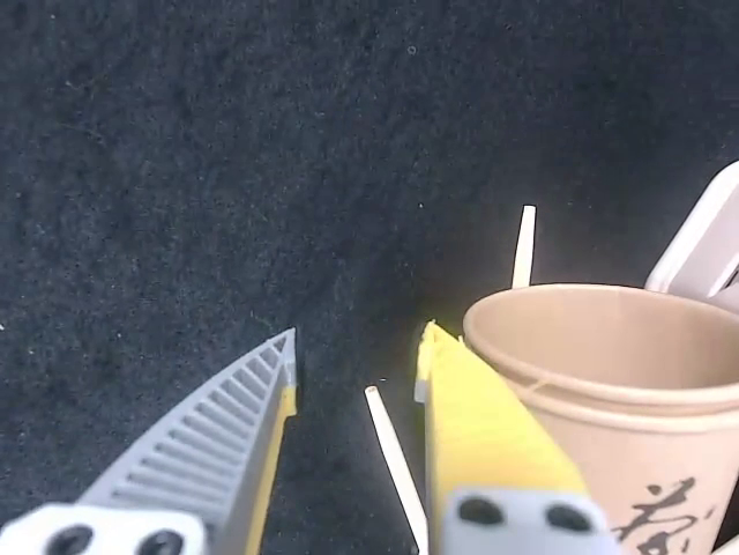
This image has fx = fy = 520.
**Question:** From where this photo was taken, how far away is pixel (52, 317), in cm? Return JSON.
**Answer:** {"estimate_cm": 17.3}

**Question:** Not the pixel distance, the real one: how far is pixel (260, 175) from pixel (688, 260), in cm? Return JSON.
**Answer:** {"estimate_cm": 14.5}

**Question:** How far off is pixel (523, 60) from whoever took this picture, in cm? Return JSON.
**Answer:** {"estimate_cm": 17.3}

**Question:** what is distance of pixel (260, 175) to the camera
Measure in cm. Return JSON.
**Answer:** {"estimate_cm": 17.3}

